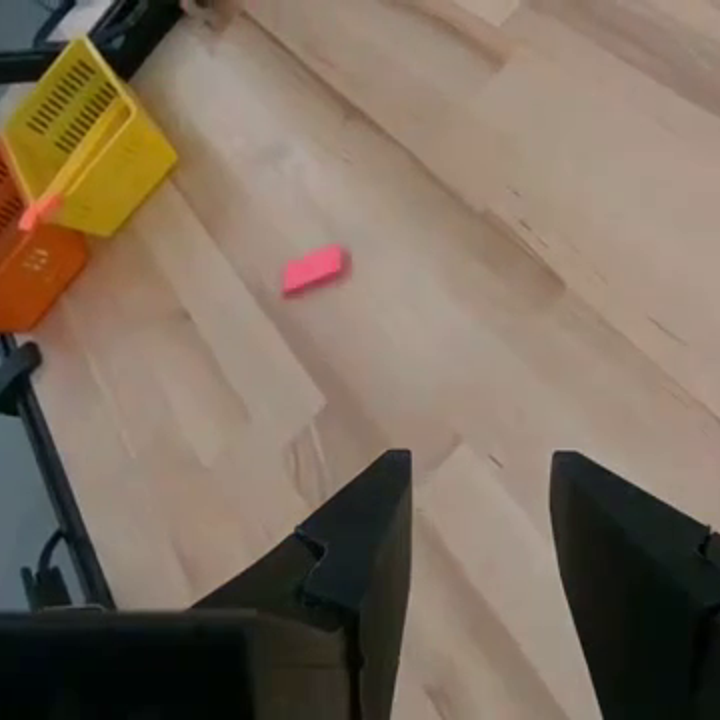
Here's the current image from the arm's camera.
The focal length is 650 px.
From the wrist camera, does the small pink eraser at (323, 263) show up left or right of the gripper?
Left, I think.

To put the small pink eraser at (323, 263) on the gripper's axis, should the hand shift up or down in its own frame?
You'd move down.

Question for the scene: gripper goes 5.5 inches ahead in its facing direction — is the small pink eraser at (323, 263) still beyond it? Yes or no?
yes

